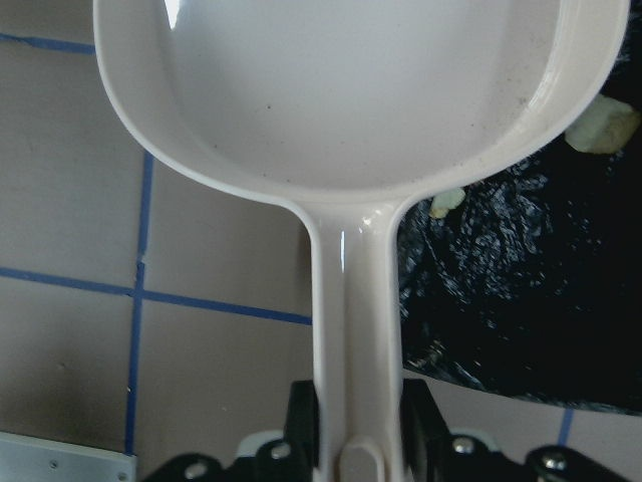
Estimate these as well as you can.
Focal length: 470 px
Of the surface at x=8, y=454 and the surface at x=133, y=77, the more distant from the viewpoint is the surface at x=8, y=454.
